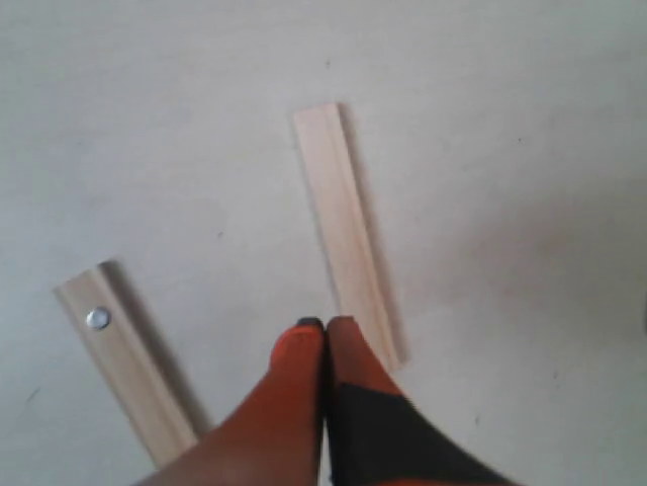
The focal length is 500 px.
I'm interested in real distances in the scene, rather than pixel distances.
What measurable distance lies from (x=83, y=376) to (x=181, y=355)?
0.035m

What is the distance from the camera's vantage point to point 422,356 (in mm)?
207

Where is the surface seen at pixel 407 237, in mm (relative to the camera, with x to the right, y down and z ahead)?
(35, 7, 204)

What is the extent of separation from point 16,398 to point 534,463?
0.687 ft

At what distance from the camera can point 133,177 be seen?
0.185 metres

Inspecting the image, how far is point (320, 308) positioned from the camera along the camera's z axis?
0.199 m

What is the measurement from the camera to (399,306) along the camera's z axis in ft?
0.671

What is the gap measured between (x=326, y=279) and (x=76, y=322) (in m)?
0.093

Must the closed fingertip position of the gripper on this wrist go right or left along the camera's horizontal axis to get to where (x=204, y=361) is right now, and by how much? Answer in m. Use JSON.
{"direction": "left", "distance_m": 0.047}

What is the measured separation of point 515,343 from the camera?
215 mm

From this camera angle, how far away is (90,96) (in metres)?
0.181

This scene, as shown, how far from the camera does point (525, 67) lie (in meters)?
0.210

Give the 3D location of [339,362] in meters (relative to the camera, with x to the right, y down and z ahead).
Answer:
(0.003, 0.027, 0.093)

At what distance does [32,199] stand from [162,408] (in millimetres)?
89

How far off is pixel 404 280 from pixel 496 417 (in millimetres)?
72

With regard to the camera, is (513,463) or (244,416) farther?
(513,463)

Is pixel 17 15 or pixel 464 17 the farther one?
pixel 464 17

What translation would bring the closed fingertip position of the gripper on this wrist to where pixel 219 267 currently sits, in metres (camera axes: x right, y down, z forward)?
(-0.041, -0.014, 0.071)

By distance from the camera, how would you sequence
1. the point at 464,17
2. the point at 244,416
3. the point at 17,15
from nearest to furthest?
1. the point at 244,416
2. the point at 17,15
3. the point at 464,17

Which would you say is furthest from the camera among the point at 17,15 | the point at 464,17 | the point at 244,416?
the point at 464,17

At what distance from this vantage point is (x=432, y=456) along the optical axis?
65 mm

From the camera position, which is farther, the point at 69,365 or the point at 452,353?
the point at 452,353

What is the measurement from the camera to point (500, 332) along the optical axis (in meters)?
0.213

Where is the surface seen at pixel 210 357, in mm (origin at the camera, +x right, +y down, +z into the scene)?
(-43, 53, 192)

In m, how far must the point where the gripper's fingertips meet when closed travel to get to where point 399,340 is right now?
0.093

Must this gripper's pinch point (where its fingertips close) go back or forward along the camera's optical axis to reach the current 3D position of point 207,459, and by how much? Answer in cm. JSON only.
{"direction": "back", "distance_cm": 5.6}

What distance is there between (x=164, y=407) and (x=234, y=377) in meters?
0.027
